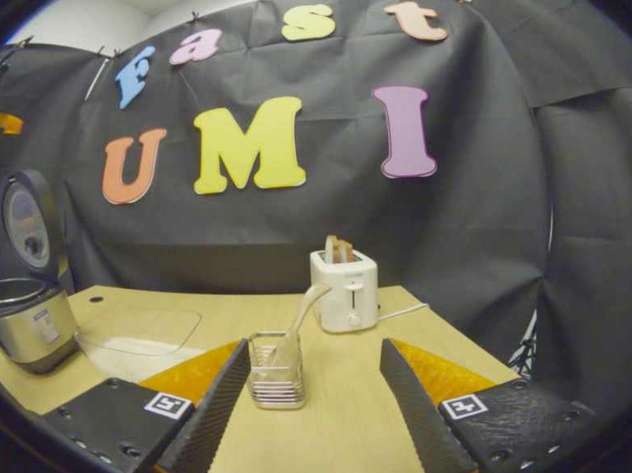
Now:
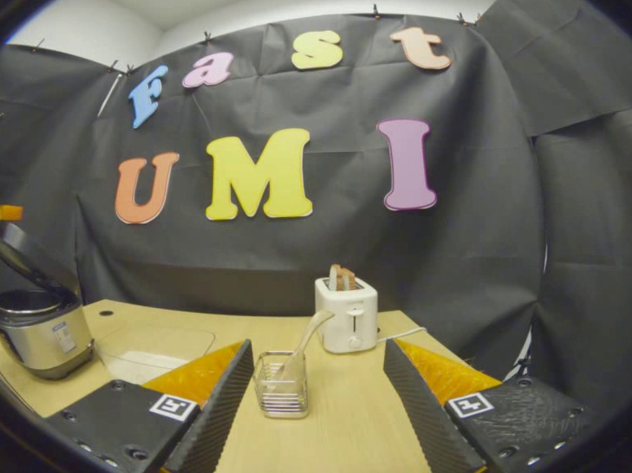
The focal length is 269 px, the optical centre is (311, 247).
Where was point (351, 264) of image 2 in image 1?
[348, 235]
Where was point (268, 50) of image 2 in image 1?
[258, 25]
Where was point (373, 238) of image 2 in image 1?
[371, 207]
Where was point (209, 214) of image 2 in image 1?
[197, 189]
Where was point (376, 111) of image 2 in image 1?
[371, 79]
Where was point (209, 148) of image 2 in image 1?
[196, 121]
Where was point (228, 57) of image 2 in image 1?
[217, 33]
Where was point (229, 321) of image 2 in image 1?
[220, 301]
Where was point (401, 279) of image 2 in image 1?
[401, 250]
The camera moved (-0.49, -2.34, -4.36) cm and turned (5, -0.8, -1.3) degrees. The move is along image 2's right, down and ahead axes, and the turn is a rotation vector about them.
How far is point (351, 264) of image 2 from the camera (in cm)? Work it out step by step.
Match in image 1: (348, 235)
Lens distortion: small
With the camera's turn undone = (348, 235) rotated by (-5, 0.8, 1.3) degrees = (352, 259)
Disparity in y = 259 − 264 = -5 px, too small to triangulate
Estimated depth ≈ 78.0 cm
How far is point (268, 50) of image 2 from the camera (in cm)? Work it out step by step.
Match in image 1: (258, 25)
Lens distortion: too large to triangulate
Estimated depth ≈ 81.0 cm
